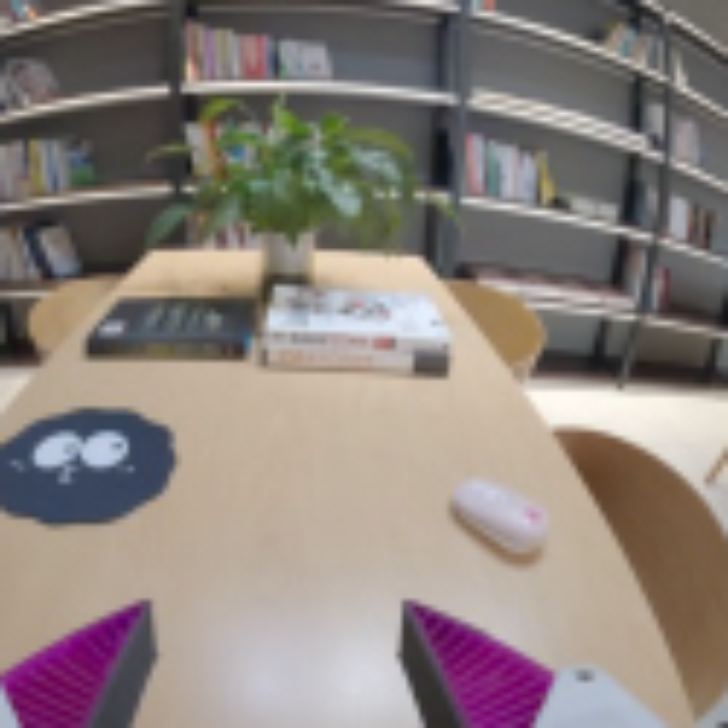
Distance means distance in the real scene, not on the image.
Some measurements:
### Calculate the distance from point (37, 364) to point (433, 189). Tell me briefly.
The straight-line distance between point (37, 364) and point (433, 189) is 2.07 meters.

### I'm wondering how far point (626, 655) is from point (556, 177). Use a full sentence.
In the real scene, point (556, 177) and point (626, 655) are separated by 2.39 meters, point to point.

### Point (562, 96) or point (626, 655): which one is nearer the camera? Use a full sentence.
Looking at point (562, 96) and point (626, 655), the camera sits closer to point (626, 655).

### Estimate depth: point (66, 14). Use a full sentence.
Relative to the camera, point (66, 14) sits at a depth of 1.44 meters.

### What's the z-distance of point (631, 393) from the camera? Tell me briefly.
The distance between the lens and point (631, 393) is 2.53 meters.

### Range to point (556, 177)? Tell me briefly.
From the lens, point (556, 177) is about 2.28 meters away.

